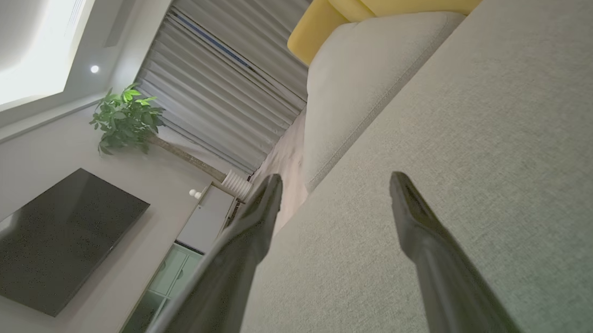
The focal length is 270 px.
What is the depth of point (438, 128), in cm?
27.2
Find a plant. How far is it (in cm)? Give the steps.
Position in the image: (124, 117)
Endpoints: (108, 154), (140, 94)
Size in the image = sqrt((140 - 108)^2 + (154 - 94)^2) = 68 px
Real size: about 79.0 cm
Depth = focal length * real size / size in the image = 270 * 79.0 / 68 = 313.7 cm
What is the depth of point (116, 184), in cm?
271.9
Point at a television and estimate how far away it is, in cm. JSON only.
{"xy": [56, 242], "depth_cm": 194.1}
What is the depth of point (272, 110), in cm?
384.2
